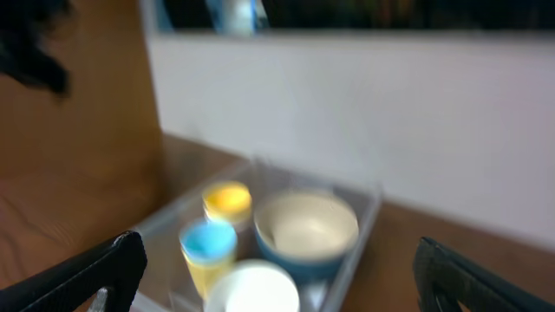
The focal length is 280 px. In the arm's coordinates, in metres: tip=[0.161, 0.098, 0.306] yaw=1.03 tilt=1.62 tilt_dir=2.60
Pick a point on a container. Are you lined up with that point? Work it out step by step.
Container: pixel (166, 286)
Going straight down, the gripper lands: below the image
Error right in the image ~ -0.186 m
Error up in the image ~ 0.263 m
Image right, in the arm's axes = (cos(yaw), sin(yaw)) = (cos(1.03), sin(1.03)) = (0.515, 0.857)
Image up, in the arm's axes = (-sin(yaw), cos(yaw)) = (-0.857, 0.515)
Move = error right * image right + error up * image up = -0.186 * (0.515, 0.857) + 0.263 * (-0.857, 0.515) = (-0.321, -0.024) m
Goal = tip + move = (0.161, 0.098) + (-0.321, -0.024) = (-0.160, 0.074) m
Length of the move = sqrt((-0.321)**2 + (-0.024)**2) = 0.322 m
Lined up (within 0.02 m)? 0.322 >= 0.02, so no
